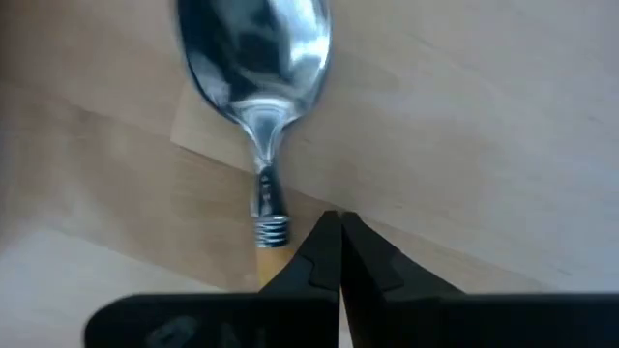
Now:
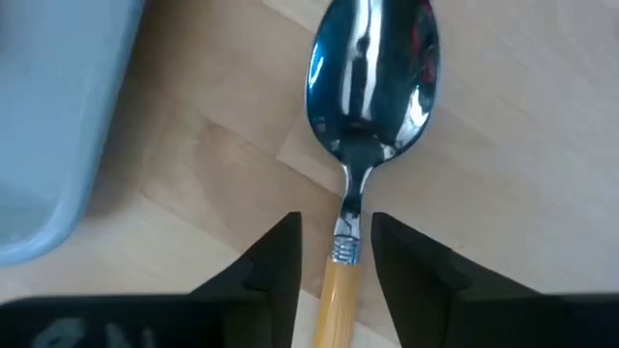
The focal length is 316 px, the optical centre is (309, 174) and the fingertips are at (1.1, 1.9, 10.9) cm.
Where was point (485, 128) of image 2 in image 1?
[394, 66]
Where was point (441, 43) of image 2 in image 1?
out of view
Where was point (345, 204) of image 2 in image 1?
[258, 178]
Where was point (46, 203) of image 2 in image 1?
out of view
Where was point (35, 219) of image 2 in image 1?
out of view
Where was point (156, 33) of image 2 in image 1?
out of view
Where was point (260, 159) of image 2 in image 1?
[152, 145]
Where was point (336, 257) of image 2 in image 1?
[264, 242]
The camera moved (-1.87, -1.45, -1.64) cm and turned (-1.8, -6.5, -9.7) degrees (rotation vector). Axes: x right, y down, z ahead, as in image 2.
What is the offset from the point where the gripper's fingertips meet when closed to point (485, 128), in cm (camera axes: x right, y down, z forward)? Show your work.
Same point in image 1: (394, 66)
Lens distortion: small
Without the rotation = (394, 66) rotated by (1.8, 6.5, 9.7) degrees = (454, 70)
Parallax in y = 70 - 128 = -58 px
Pixels from centre = 70 - 174 = -104 px
Depth = (focal length × move down - pixels from centre × move ahead) / parallax = (316 × (-1.45) - (-104) × (-1.64)) / (-58) = (-458.2 - 170.56) / (-58) = -628.76 / (-58) = 10.8 cm
Right of the camera = (x - centre x) × depth / focal length = (485 - 309) × 10.8 / 316 = 6.0 cm
Down from the camera = (y - centre y) × depth / focal length = (128 - 174) × 10.8 / 316 = -1.6 cm
Offset = (right, down, depth) - fingertips = (6.0, -1.6, 10.8) - (1.1, 1.9, 10.9) = (4.9, -3.5, -0.1) cm
Would the fingertips close on that exact spot? no
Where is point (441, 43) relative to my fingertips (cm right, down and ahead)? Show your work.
Same point in image 1: out of view, so can't triangulate
Depth by eye ≈ 10.2 cm
Right of the camera = (x - centre x) × depth / focal length = (441 - 309) × 10.2 / 316 = 4.3 cm
Down from the camera = (y - centre y) × depth / focal length = (43 - 174) × 10.2 / 316 = -4.2 cm
Offset = (right, down, depth) - fingertips = (4.3, -4.2, 10.2) - (1.1, 1.9, 10.9) = (3.2, -6.1, -0.7) cm
Would the fingertips close on that exact spot? no
